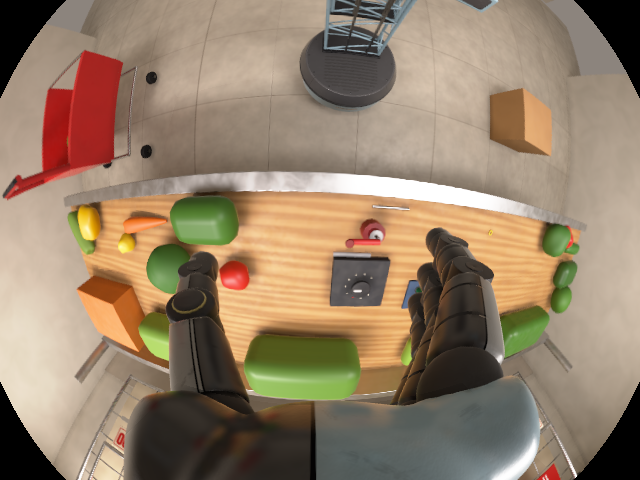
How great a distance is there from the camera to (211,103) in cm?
121.4

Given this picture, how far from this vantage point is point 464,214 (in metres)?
0.673

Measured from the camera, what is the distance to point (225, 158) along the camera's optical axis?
4.538 feet

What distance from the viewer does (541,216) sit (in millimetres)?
628

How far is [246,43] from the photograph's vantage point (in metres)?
1.036

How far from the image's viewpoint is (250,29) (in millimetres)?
982

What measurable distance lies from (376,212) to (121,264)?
1238mm

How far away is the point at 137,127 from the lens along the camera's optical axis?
1.209m

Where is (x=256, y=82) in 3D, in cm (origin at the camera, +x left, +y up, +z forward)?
(45.9, 113.8, 117.8)

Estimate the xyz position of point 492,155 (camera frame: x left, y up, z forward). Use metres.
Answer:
(-1.559, 0.764, 1.346)

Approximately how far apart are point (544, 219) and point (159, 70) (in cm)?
294.4

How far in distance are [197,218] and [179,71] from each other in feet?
5.450

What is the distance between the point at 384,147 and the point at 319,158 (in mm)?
479

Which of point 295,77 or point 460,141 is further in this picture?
point 460,141

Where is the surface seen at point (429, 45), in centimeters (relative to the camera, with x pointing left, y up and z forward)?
(-88.9, 158.0, 101.8)

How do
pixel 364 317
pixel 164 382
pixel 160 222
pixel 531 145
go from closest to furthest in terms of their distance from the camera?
pixel 160 222 < pixel 364 317 < pixel 531 145 < pixel 164 382

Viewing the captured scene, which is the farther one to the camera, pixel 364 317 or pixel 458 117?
pixel 458 117

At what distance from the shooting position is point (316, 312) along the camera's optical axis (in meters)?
0.821

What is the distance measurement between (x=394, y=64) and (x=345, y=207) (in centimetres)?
104.3

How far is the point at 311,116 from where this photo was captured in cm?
129.2

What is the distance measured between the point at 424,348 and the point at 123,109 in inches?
101.35

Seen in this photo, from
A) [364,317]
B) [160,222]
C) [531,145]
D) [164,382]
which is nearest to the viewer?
[160,222]

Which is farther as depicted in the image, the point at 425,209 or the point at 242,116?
the point at 242,116
